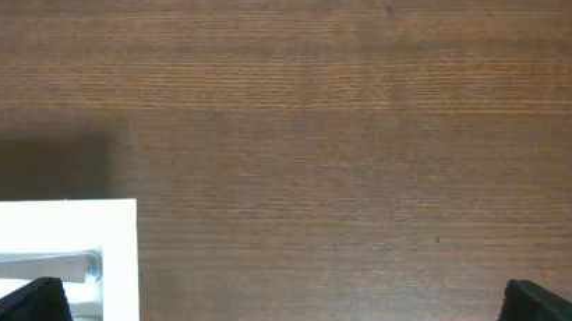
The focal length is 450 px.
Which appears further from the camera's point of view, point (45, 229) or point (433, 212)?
point (433, 212)

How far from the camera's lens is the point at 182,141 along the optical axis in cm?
29.5

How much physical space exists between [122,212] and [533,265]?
0.26m

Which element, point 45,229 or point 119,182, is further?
point 119,182

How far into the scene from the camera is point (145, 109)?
295mm

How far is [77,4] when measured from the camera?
0.29 metres

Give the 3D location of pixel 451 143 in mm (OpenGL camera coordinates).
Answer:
(111, 12, -306)

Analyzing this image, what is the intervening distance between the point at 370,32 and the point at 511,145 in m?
0.12

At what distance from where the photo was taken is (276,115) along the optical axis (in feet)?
0.98

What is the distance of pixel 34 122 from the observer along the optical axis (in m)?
0.29

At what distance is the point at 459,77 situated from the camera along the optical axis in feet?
1.01

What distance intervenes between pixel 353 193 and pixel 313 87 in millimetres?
75

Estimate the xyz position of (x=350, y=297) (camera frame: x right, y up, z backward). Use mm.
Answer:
(42, -88, -297)

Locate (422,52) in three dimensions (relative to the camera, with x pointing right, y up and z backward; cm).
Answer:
(9.3, 7.4, -30.7)

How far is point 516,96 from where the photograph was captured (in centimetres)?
31.0

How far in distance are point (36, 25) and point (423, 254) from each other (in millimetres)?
298

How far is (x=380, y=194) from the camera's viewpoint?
30.2 centimetres

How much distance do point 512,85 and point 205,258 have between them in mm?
237

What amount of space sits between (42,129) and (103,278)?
116mm

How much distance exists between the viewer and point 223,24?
0.30 metres
